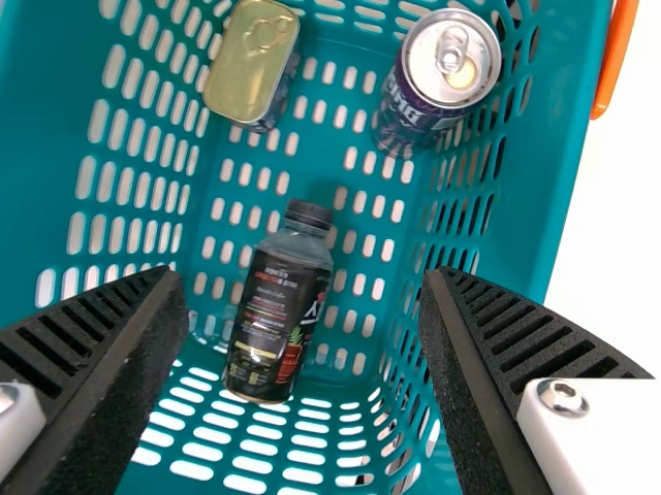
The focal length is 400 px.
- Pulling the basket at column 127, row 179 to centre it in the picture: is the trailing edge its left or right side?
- left
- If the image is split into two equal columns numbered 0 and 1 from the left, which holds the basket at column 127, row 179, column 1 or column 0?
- column 0
